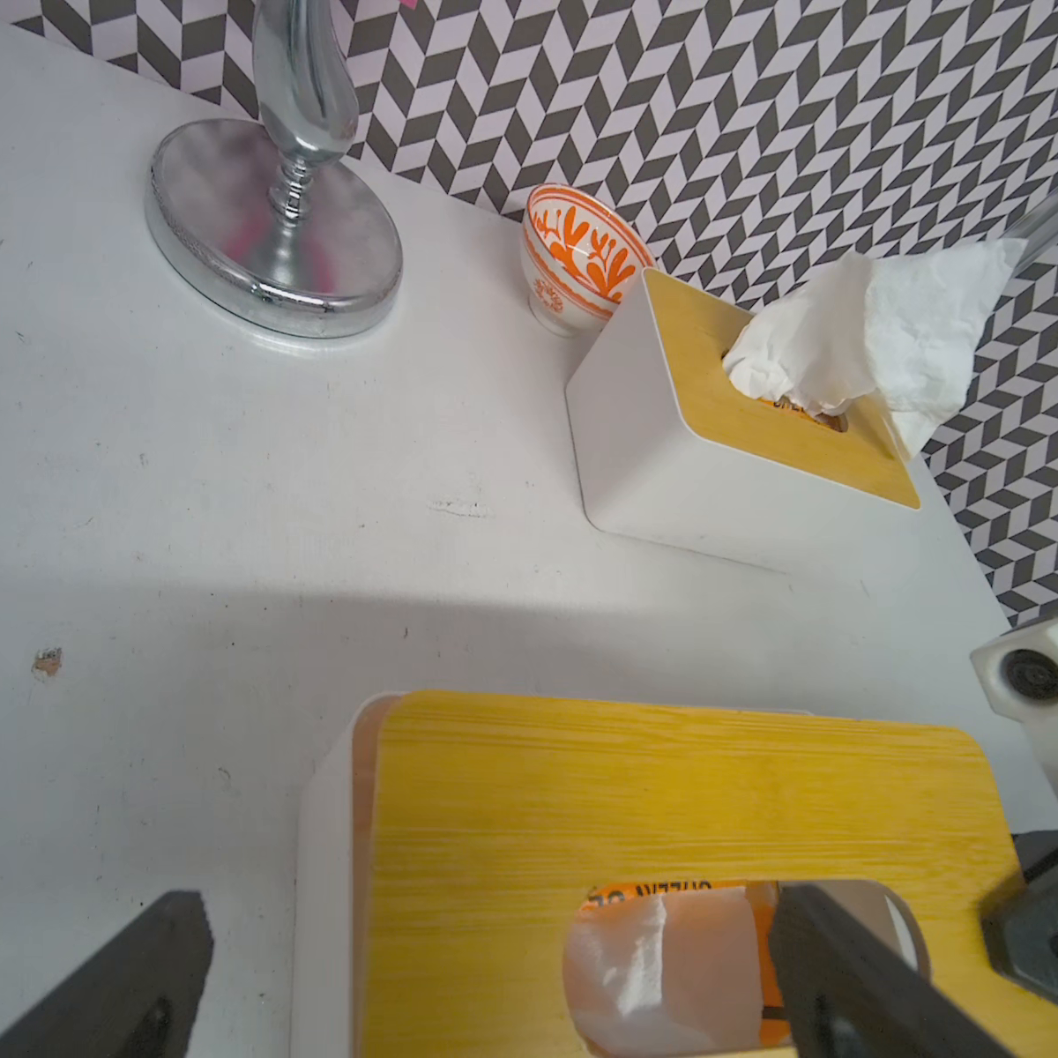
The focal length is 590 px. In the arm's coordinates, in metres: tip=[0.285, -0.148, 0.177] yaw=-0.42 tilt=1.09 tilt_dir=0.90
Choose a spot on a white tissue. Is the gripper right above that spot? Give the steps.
White tissue: pixel (879, 324)
Going straight down, the gripper lands at: (372, 922)
Offset right in the image ≈ 0.236 m
Offset up in the image ≈ 0.261 m
Image right, in the arm's axes = (cos(yaw), sin(yaw)) = (cos(-0.42), sin(-0.42)) = (0.913, -0.408)
Image up, in the arm's axes = (-sin(yaw), cos(yaw)) = (0.408, 0.913)
Move = offset right × image right + offset up × image up = 0.236 × (0.913, -0.408) + 0.261 × (0.408, 0.913) = (0.322, 0.142) m
Target = tip + move = (0.285, -0.148) + (0.322, 0.142) = (0.607, -0.006) m
Distance to move = √(0.322² + 0.142²) = 0.352 m
Lined up (within 0.02 m)? 0.352 ≥ 0.02, so no
